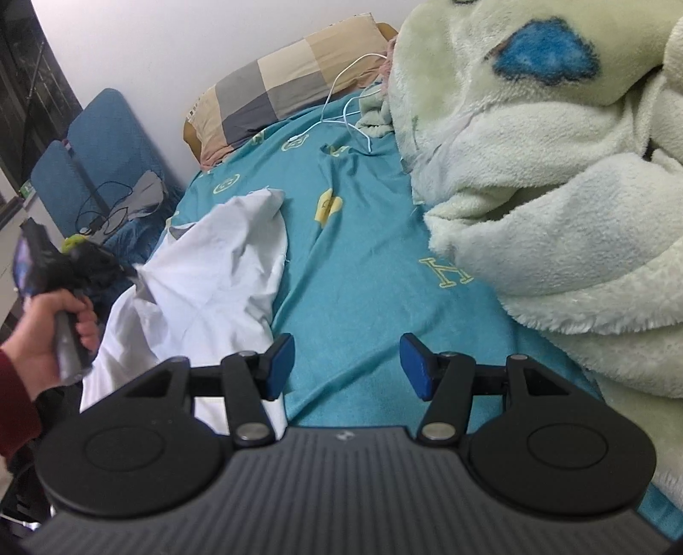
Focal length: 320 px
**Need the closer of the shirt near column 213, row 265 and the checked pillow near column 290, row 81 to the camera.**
shirt

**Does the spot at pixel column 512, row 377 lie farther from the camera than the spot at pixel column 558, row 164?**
No

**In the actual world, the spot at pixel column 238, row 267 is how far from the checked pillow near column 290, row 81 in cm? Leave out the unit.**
71.5

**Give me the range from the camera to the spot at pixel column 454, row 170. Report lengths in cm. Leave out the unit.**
17.1

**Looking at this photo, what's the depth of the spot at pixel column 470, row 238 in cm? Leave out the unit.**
13.5

